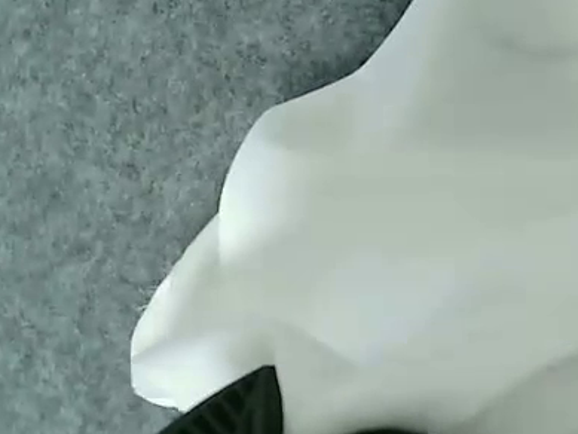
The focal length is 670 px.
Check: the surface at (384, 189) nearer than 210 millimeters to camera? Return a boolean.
true

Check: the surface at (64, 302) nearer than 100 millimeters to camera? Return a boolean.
false

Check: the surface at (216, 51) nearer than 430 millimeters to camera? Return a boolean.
true

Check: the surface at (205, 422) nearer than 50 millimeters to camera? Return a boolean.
false

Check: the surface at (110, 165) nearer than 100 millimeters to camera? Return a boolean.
false

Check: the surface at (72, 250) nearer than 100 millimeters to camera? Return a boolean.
false

